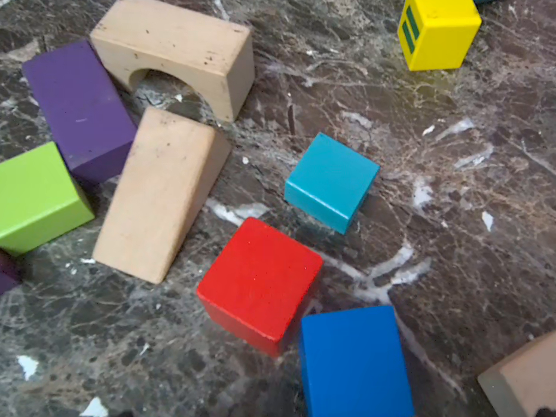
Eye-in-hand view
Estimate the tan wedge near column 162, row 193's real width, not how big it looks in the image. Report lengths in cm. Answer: Approx. 3.2 centimetres.
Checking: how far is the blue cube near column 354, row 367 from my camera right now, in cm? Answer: Approx. 11.7 centimetres.
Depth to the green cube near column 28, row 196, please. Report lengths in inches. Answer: Approx. 5.8 inches.
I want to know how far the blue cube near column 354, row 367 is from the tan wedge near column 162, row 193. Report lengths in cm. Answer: Approx. 9.2 centimetres.
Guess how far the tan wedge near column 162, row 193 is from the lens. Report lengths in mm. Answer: Approx. 153 millimetres.
